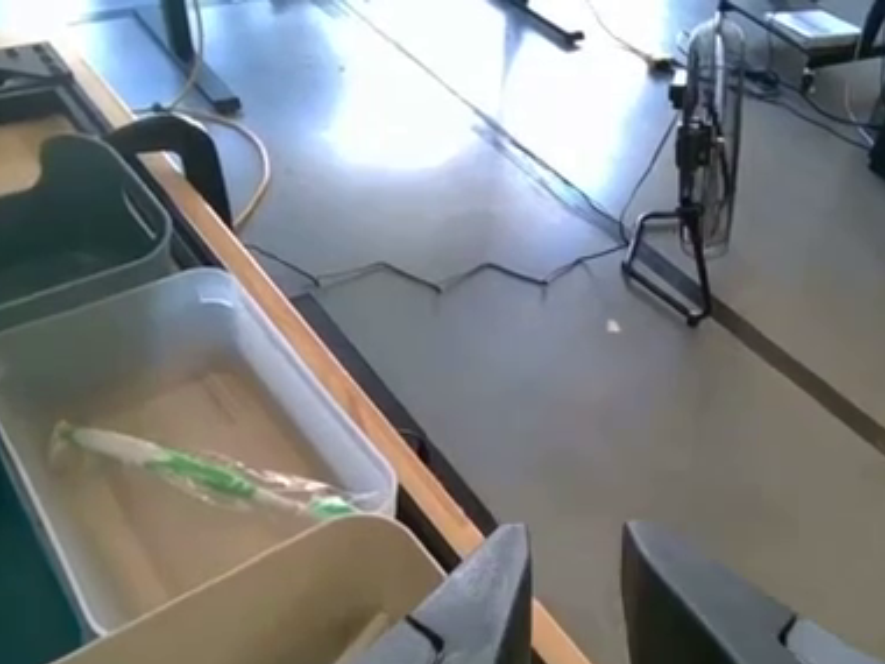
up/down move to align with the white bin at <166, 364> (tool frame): down 0.062 meters
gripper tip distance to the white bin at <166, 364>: 0.371 meters
